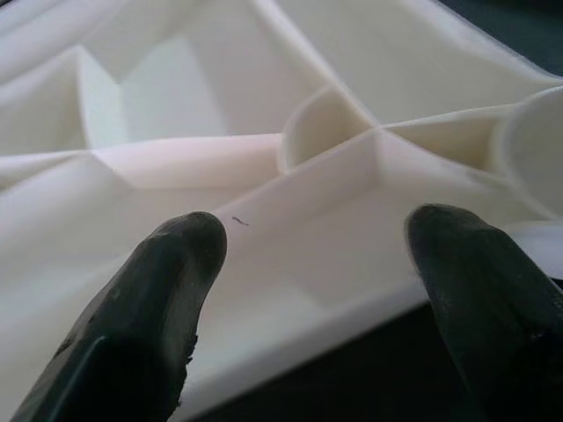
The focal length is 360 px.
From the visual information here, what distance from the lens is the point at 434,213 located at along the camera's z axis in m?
0.08

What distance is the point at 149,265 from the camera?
0.06 meters

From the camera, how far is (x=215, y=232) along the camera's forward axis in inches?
3.46

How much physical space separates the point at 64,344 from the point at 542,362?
76 mm

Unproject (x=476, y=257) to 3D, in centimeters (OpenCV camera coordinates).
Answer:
(3.9, 0.9, 7.1)

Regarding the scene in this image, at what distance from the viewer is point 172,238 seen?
73 millimetres

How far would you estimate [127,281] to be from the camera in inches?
2.37

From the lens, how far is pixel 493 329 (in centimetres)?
6.1

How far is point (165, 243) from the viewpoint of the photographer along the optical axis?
7.0cm

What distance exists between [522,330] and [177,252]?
0.213 feet

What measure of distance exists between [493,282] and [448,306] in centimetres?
1.1

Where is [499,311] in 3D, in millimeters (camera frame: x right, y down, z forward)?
(38, 18, 62)

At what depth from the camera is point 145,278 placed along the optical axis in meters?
0.06

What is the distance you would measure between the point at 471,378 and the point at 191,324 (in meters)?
0.06

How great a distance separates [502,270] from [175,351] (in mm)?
64

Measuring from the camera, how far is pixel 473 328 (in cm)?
6.5

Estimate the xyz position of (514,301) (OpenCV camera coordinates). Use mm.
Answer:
(40, 16, 62)
